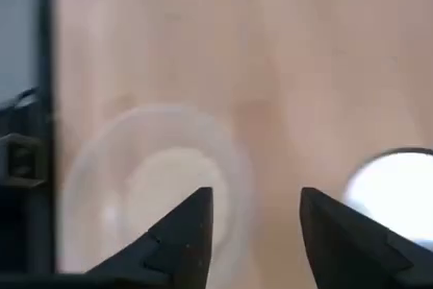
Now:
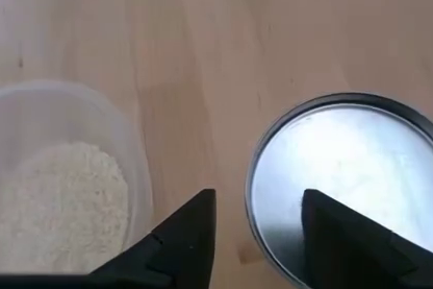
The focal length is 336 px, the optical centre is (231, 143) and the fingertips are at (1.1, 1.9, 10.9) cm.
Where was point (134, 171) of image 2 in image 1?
[232, 174]
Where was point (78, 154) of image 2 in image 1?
[186, 159]
